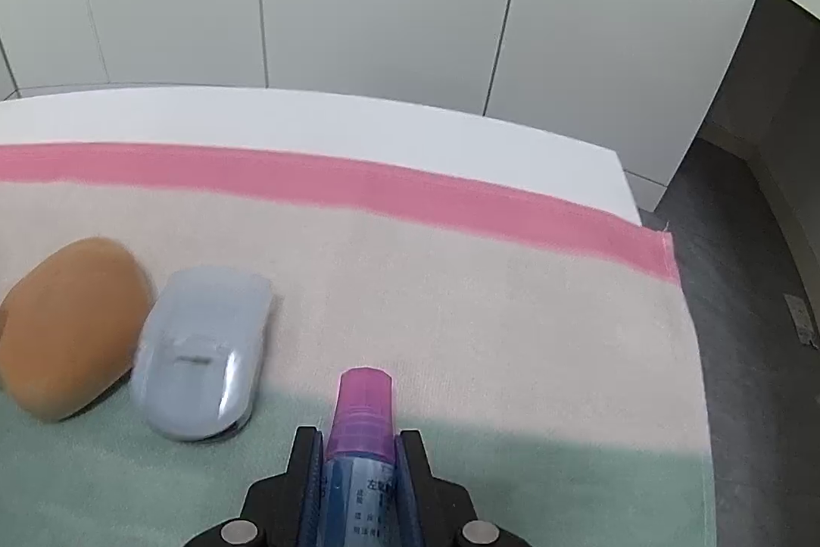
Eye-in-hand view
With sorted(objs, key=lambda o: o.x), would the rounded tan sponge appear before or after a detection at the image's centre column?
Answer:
Before
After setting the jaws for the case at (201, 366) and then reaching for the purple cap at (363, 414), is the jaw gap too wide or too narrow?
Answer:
Too wide
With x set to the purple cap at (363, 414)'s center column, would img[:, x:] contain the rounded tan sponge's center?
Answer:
No
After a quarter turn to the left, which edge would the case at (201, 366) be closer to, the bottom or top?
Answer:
Bottom
